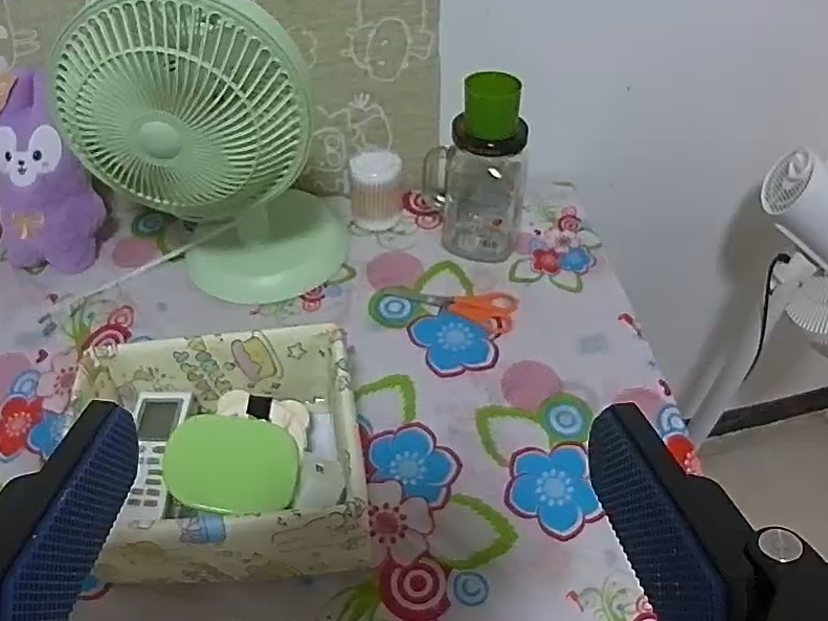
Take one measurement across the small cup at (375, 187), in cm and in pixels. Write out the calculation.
Real span ~ 8.5 cm
Endpoints: (375, 151), (375, 229)
Span in pixels = 229 - 151 = 78 px
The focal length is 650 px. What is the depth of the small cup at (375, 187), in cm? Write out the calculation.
Depth = focal length * real span / span in pixels = 650 * 8.5 / 78 = 70.8 cm
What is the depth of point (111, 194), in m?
0.749
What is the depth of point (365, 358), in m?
0.561
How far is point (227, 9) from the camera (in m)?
0.411
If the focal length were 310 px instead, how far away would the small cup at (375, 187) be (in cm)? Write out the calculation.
Depth = focal length * real span / span in pixels = 310 * 8.5 / 78 = 33.8 cm
